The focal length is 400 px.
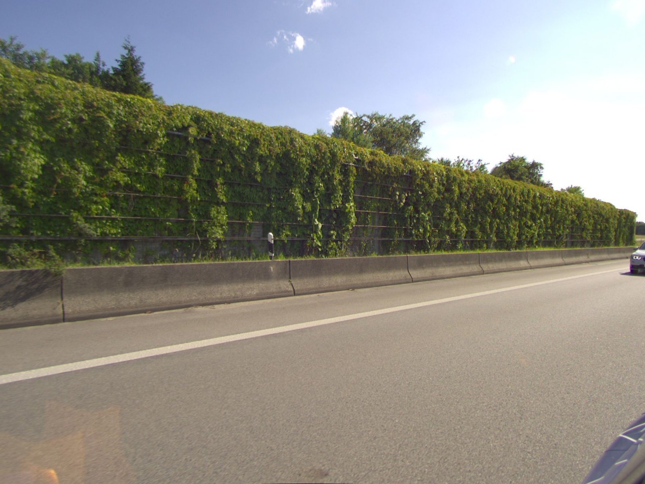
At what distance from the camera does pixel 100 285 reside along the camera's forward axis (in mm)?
7230

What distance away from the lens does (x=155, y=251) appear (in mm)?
9738

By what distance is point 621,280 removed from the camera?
1436 centimetres

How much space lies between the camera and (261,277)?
9.57 metres

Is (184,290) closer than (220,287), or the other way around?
(184,290)

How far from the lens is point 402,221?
52.9 feet

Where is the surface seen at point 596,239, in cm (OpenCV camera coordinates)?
(2288, -21, 3413)

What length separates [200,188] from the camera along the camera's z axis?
33.5 ft

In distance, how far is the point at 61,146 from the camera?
820cm

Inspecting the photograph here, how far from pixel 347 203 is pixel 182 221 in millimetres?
5685

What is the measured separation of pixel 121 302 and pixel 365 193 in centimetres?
949

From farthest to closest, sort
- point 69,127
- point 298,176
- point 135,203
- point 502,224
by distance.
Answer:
point 502,224, point 298,176, point 135,203, point 69,127

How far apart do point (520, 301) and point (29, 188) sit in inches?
427

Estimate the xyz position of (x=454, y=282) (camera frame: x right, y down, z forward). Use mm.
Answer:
(4363, 1281, 13395)

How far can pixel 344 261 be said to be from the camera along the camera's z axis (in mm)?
11475

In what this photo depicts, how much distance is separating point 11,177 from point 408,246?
13.3m

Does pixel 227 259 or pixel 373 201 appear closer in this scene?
pixel 227 259

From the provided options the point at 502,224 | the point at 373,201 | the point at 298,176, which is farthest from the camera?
the point at 502,224

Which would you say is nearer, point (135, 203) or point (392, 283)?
point (135, 203)

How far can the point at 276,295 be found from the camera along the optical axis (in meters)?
9.67

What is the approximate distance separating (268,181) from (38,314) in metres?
6.56

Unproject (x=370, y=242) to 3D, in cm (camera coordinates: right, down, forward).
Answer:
(181, 2, 1515)

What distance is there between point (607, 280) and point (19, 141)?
1783 cm
